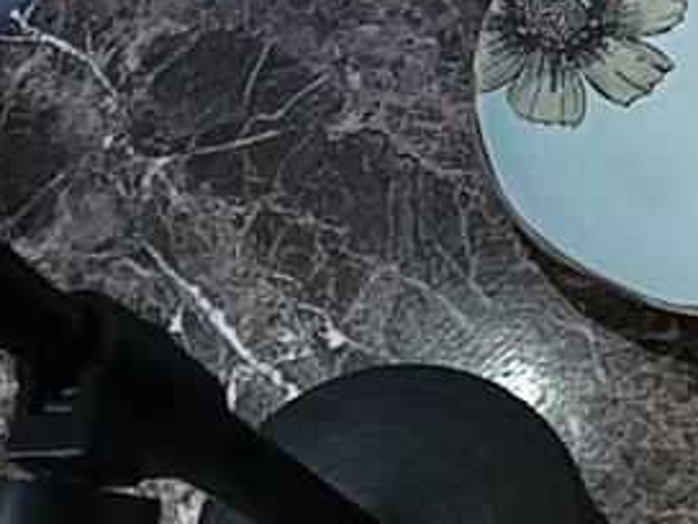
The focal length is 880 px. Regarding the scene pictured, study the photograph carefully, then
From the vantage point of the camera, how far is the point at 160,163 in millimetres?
399

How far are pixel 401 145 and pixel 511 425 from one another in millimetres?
142

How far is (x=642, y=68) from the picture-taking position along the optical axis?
1.009ft

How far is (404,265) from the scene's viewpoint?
0.320 meters

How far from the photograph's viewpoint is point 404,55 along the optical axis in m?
0.371

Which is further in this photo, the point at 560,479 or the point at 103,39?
the point at 103,39

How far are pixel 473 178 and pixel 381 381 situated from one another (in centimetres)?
9.7

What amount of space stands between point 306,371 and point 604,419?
108mm

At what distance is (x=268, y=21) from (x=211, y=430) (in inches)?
12.36

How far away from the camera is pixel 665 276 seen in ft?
0.846

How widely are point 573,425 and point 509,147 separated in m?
0.097

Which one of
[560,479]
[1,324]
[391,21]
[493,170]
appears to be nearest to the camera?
[1,324]

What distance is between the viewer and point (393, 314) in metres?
0.311

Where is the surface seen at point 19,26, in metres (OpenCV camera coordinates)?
(-0.209, -0.150, 0.520)

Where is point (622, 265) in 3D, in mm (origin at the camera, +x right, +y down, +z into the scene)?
(85, 2, 265)

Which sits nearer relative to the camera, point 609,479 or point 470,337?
point 609,479

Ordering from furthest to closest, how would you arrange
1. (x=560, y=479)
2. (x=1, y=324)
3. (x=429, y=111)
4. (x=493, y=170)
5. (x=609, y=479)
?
(x=429, y=111) → (x=493, y=170) → (x=609, y=479) → (x=560, y=479) → (x=1, y=324)

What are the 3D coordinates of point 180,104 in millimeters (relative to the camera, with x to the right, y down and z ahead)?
(-81, -76, 415)

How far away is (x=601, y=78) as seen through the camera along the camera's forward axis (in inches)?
12.31

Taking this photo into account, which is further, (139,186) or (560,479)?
(139,186)

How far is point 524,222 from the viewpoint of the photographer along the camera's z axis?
0.922 ft

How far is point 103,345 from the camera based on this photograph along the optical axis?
12.1 cm

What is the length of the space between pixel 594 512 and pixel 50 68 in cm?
39.2
